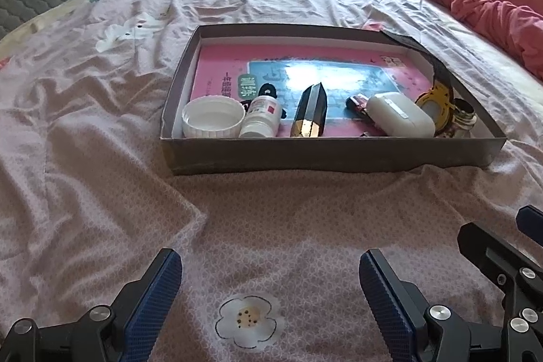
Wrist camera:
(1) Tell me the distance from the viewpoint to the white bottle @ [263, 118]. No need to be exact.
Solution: Roughly 21 centimeters.
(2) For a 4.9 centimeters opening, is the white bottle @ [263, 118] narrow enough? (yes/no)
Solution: Yes.
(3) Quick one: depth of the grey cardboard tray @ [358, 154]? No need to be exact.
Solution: About 21 centimeters from the camera.
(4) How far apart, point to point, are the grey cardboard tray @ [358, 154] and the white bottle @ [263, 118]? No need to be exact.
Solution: It's about 7 centimeters.
